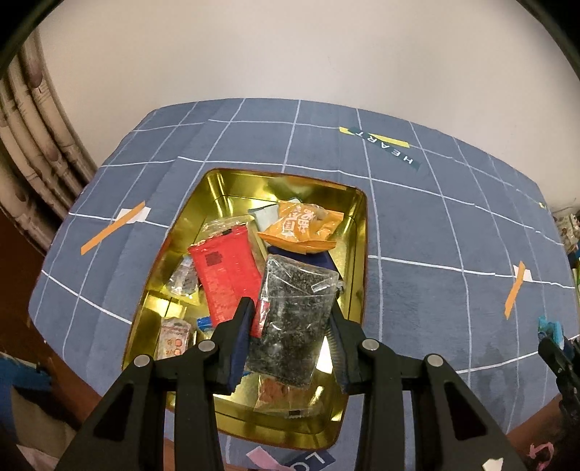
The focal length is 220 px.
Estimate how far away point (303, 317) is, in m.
0.096
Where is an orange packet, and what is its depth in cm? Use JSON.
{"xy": [303, 228], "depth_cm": 19.2}
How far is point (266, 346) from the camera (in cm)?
9.6
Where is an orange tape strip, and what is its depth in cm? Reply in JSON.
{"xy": [121, 221], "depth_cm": 25.7}
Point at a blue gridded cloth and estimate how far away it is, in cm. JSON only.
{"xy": [452, 224], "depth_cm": 25.6}
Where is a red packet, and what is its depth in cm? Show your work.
Location: (228, 274)
Endpoints: (201, 284), (256, 266)
Size in the image = √((256 - 201)² + (284 - 266)²) = 58 px
True size ≈ 5.0 cm
Distance from the camera = focal length · true size / size in the image = 220 · 5.0 / 58 = 19.0 cm
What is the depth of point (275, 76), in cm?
37.3
